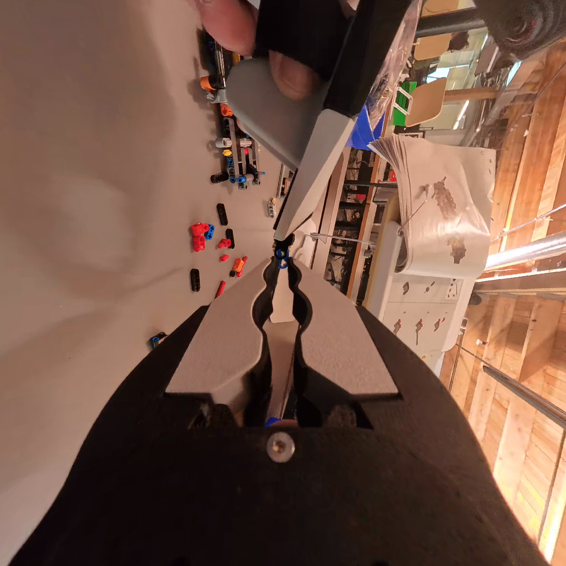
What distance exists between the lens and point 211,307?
3.71 inches

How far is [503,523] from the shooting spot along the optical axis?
0.043 m

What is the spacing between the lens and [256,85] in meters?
0.105

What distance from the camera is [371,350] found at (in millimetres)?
76

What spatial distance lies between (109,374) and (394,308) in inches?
15.64

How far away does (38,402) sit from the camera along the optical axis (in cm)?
13.5

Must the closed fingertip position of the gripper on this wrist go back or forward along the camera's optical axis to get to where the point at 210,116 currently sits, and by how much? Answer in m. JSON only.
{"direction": "forward", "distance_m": 0.055}

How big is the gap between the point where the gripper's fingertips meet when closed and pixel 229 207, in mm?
138

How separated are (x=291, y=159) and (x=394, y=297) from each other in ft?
1.158

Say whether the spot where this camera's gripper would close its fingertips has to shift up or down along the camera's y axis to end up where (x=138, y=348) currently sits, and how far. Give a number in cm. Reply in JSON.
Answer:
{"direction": "down", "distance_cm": 6.7}

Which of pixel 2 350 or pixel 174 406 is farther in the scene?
pixel 2 350

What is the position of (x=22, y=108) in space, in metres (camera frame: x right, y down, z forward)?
(-0.118, -0.079, 0.108)

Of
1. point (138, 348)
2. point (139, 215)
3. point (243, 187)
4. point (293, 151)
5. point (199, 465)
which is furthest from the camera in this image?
point (243, 187)

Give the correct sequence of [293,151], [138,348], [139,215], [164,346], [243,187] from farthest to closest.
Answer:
[243,187], [138,348], [139,215], [293,151], [164,346]

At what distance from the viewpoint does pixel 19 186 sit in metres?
0.112

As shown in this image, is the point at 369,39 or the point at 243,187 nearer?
the point at 369,39

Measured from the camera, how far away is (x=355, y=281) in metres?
1.904

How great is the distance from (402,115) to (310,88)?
2.392m

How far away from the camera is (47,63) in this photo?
4.41 inches

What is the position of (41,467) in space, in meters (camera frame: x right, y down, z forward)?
(-0.145, 0.111, 0.143)

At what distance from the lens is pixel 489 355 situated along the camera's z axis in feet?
15.886

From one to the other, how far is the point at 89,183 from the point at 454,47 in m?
2.913

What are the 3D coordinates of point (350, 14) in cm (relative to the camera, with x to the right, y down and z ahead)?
(2.6, -10.4, 9.2)

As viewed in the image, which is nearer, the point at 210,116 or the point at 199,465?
the point at 199,465

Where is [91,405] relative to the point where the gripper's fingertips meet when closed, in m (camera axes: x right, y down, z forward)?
(-0.132, 0.099, 0.011)

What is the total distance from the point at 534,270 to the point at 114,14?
5207 millimetres

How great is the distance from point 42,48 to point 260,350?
6.68 inches
